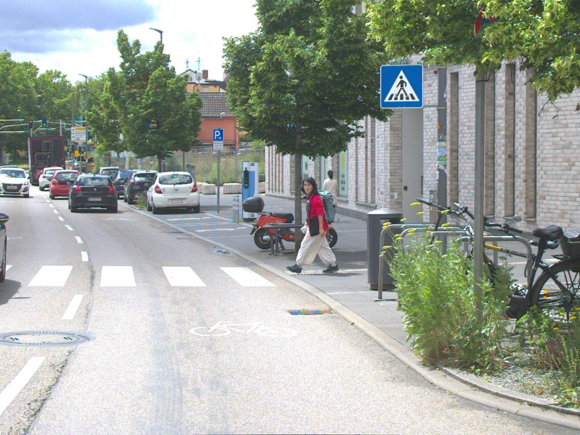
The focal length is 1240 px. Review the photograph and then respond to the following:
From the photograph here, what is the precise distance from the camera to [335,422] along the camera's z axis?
7.93 m

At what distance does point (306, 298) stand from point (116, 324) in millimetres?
3660

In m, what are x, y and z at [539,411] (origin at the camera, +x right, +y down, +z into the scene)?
(1.62, 1.25, 8.08)

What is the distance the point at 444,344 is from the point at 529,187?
53.7 ft

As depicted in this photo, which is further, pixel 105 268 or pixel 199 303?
pixel 105 268

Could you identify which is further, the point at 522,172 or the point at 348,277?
the point at 522,172

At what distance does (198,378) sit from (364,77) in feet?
46.9

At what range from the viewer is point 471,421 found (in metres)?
7.97

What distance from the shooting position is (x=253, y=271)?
67.5 ft

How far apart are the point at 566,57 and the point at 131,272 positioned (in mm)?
12476

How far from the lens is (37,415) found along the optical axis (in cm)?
798

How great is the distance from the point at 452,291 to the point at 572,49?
2658 millimetres

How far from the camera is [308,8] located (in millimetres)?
23663

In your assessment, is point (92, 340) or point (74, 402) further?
point (92, 340)

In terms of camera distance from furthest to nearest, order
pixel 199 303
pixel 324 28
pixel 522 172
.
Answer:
pixel 522 172, pixel 324 28, pixel 199 303

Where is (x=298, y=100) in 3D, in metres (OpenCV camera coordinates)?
(0.16, -2.14, 22.83)

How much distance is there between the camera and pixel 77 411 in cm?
816

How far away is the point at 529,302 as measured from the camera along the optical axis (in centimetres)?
1108

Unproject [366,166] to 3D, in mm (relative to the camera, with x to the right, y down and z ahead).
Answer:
(2333, -1536, 37821)

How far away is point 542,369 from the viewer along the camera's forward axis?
31.6 feet

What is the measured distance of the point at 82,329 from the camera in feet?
40.7

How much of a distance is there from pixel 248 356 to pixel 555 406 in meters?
3.23

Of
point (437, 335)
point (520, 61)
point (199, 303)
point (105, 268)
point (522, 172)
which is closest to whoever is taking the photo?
point (520, 61)
